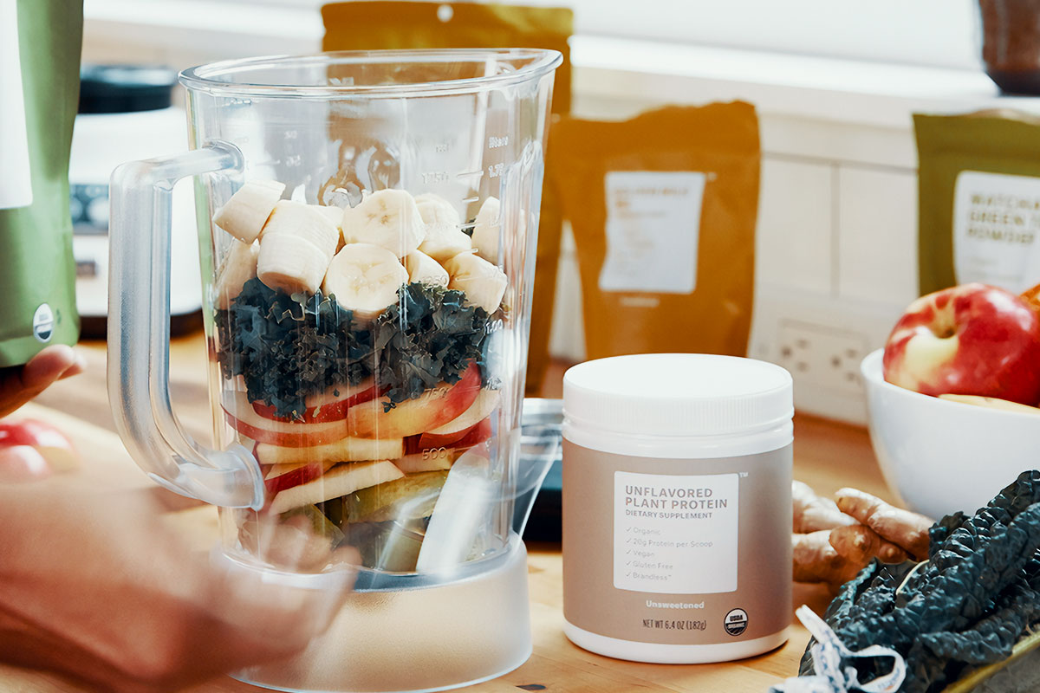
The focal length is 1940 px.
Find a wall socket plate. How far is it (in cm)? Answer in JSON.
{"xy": [821, 345], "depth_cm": 133.5}
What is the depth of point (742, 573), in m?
0.886
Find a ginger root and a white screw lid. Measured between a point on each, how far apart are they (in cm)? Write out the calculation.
Ginger root: at (851, 534), depth: about 95.8 cm
White screw lid: at (678, 395), depth: about 87.6 cm
Offset across the image: about 11.6 cm
Depth offset = 95.8 - 87.6 = 8.2 cm
Total distance = sqrt(offset across the image^2 + depth offset^2) = sqrt(11.6^2 + 8.2^2) = 14.2 cm
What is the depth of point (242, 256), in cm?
86.5
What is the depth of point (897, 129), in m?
1.263
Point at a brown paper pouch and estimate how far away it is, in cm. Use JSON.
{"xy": [662, 227], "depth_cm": 127.2}
